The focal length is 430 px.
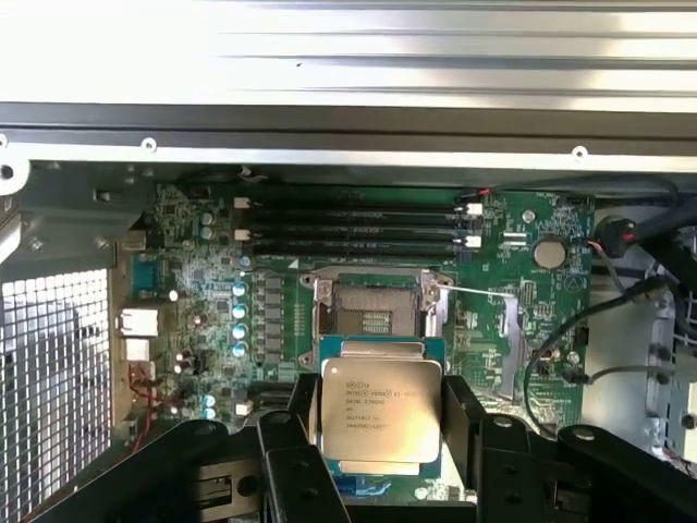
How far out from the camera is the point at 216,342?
302mm

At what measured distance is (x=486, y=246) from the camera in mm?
290

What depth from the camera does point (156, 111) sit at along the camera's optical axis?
138mm

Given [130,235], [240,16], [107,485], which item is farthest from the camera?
[130,235]

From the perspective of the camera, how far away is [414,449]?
138mm

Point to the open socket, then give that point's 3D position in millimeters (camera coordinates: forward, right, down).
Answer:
[377,311], at (290, 20, 30)

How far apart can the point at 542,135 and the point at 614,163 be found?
2.5 centimetres

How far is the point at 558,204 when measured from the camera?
0.286m

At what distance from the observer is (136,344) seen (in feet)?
0.902

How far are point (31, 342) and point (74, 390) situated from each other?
0.151 feet

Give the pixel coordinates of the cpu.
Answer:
[381,421]

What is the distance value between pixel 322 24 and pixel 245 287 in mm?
195

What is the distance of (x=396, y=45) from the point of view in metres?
0.131

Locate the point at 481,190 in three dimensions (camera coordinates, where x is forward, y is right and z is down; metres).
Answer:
(0.275, 0.086, -0.049)

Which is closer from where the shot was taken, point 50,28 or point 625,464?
point 625,464

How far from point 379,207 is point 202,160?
0.533 feet

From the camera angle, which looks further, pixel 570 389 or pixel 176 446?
pixel 570 389

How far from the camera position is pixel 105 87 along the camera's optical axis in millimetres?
137

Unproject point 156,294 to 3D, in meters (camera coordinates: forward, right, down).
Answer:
(0.299, -0.134, 0.020)
